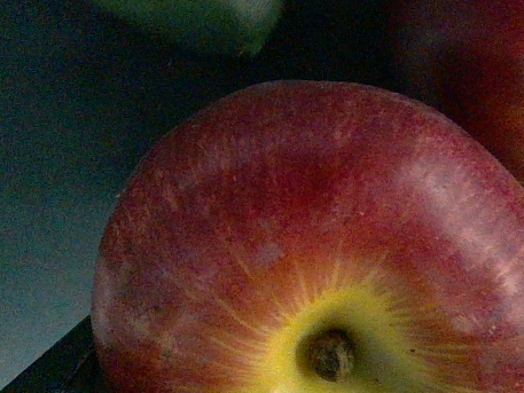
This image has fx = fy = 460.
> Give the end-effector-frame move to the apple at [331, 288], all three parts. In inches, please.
Estimate: 0.0 inches to the right, 1.1 inches up and 1.1 inches back.
